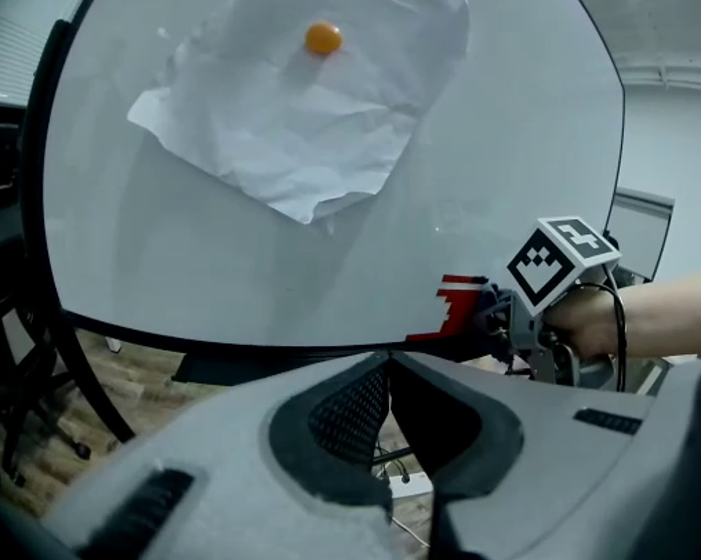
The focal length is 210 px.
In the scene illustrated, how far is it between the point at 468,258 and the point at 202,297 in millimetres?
303

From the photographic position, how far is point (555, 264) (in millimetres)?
120

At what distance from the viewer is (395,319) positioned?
0.26 metres

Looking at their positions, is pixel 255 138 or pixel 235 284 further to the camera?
pixel 235 284

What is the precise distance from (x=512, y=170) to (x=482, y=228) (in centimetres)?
9.3

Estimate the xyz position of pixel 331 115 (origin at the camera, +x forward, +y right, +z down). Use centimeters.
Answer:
(14.0, -2.0, -13.3)

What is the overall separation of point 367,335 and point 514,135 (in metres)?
0.32

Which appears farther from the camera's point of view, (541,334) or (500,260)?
(500,260)

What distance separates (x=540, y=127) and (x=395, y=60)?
9.78 inches

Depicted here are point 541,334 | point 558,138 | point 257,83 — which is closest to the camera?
point 257,83

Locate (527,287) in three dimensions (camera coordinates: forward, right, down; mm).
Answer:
(146, 157, 11)

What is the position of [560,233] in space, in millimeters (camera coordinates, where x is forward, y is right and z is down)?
(118, 175, -34)

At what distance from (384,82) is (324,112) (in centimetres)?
6.1

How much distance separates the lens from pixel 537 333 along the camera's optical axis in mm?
141

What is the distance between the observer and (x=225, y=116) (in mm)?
122

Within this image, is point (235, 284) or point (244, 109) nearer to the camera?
point (244, 109)

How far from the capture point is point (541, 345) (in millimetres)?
143

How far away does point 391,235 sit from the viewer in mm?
202

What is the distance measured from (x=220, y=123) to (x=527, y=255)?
11.10 inches

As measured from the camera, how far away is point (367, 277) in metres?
0.22

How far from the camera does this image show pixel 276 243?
180 millimetres

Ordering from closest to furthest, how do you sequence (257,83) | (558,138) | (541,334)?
(257,83) < (541,334) < (558,138)

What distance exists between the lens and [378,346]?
10.65 inches
